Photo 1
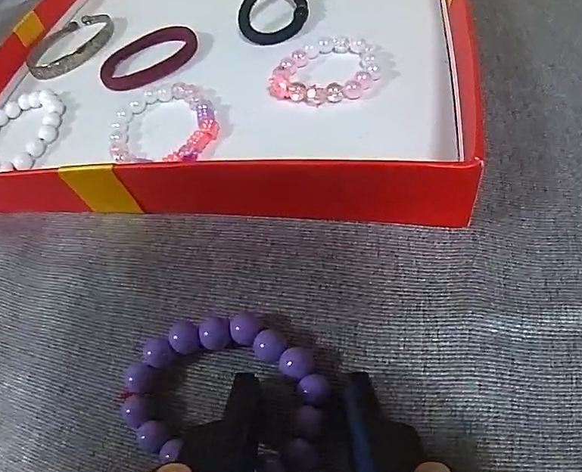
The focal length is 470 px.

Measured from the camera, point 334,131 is 0.174 m away.
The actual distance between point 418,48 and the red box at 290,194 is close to 0.110 m.
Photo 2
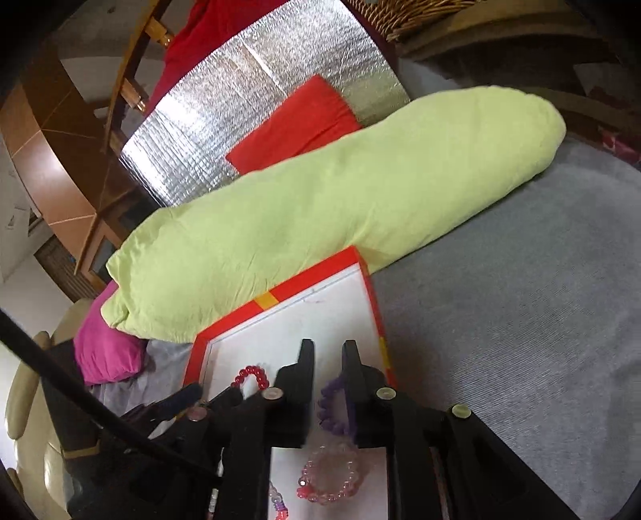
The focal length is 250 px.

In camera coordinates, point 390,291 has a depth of 0.221 m.
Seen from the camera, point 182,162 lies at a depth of 0.721 m.
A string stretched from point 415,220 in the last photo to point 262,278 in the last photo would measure 0.180 m.
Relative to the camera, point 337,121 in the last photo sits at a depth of 0.584 m.
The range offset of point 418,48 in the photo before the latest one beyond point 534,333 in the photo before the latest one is 0.077 m.
